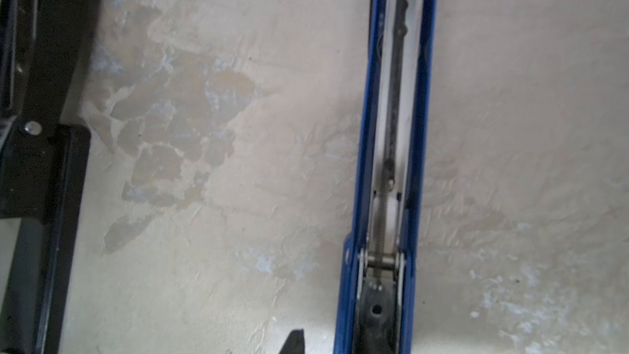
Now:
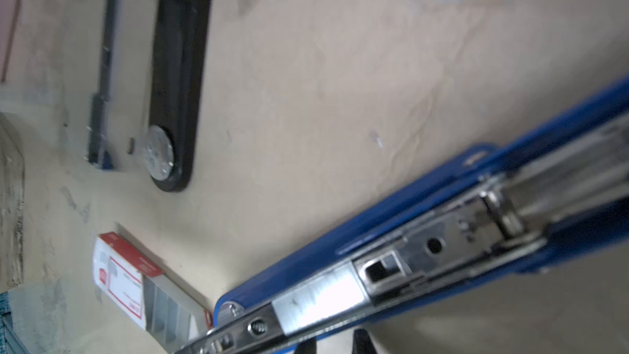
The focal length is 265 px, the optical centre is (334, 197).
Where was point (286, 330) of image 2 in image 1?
out of view
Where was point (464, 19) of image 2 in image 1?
[275, 284]
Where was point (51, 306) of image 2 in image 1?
out of view
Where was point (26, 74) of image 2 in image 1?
out of view
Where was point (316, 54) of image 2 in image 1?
[179, 291]
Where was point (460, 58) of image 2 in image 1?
[276, 306]
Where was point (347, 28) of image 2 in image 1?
[202, 277]
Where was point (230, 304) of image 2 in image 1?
out of view
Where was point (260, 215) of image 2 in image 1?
out of view
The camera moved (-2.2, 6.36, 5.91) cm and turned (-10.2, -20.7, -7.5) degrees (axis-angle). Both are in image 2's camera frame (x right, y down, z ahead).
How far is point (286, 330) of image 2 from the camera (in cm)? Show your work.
In image 1: out of view, so can't triangulate
Estimated depth ≈ 9.0 cm
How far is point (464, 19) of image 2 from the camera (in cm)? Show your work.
In image 1: (275, 284)
Lens distortion: small, but non-square pixels can throw off triangulation
Estimated depth ≈ 7.7 cm
